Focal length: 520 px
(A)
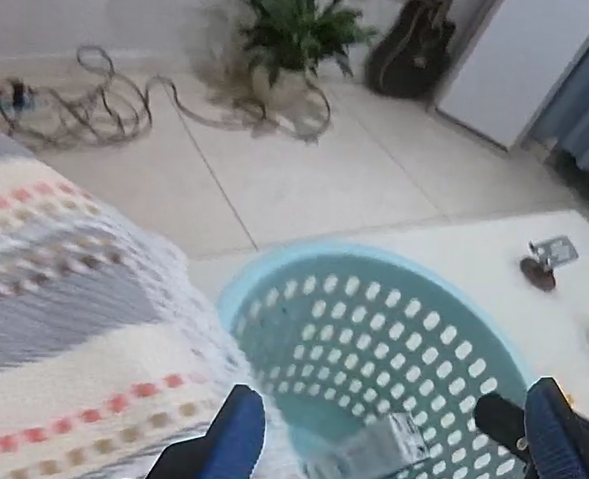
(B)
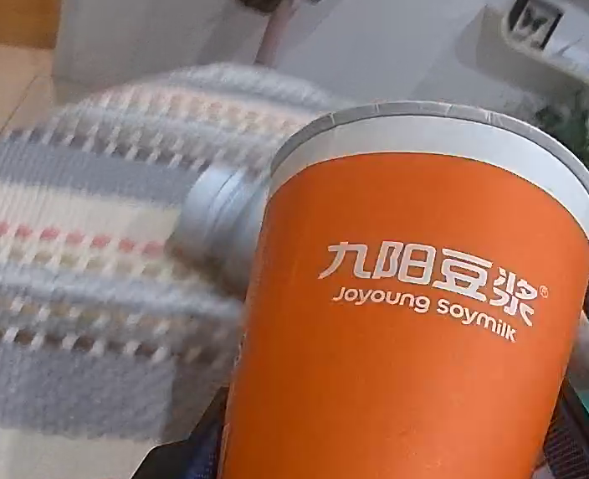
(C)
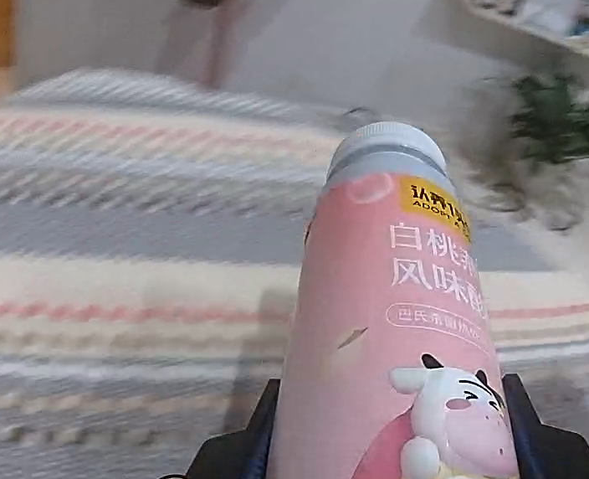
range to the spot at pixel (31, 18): 142 centimetres
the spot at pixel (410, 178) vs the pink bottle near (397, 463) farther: The spot at pixel (410, 178)
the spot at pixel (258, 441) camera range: 10 centimetres
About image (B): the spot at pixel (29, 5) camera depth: 203 centimetres
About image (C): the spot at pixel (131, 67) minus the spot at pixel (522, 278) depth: 132 centimetres
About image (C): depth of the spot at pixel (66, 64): 156 centimetres
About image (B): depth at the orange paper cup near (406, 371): 8 centimetres
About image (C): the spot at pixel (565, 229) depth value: 173 centimetres
